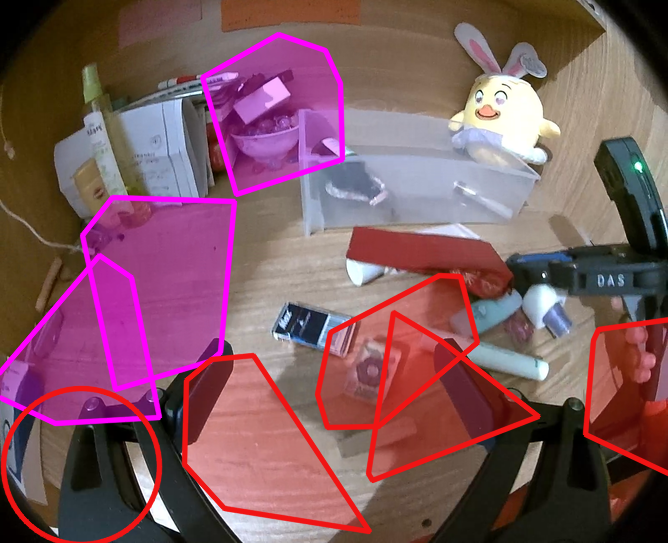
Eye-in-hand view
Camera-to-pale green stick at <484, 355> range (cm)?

Looks like 14.1 centimetres.

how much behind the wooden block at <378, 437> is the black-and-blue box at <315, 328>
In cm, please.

Estimated 5.9 centimetres.

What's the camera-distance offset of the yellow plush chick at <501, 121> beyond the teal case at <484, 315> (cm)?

11.5 centimetres farther.

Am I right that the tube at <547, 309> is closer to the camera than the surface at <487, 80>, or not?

yes

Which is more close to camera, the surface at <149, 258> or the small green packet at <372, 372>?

The closer one is the small green packet at <372, 372>.

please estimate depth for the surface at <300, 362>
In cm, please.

Approximately 15.5 centimetres.

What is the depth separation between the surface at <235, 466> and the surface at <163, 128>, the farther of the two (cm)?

It's 8.8 centimetres deeper.

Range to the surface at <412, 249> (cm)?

It's 18.6 centimetres away.

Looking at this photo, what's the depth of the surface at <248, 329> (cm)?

The depth is 17.0 centimetres.

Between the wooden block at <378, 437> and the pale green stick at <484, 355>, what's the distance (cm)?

Best guess: 8.9 centimetres.

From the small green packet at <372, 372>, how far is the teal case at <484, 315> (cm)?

I'd say 9.4 centimetres.

